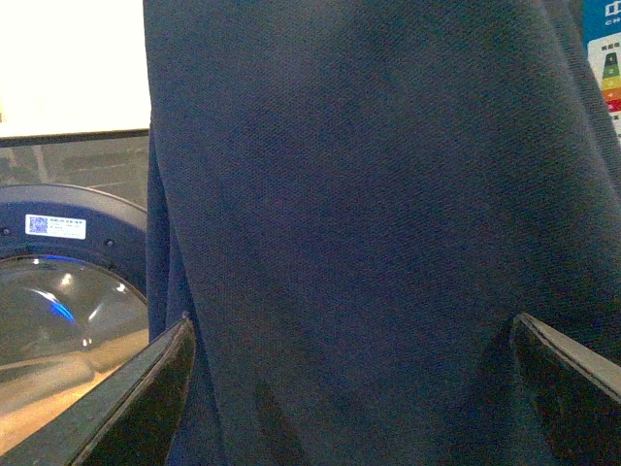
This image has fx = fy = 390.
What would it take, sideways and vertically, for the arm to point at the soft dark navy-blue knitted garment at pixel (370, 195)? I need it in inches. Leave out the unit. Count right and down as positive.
+0.3, -1.0
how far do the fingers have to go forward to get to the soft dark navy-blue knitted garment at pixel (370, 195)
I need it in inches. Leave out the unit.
0.9
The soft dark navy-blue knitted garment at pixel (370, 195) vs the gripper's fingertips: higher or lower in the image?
higher
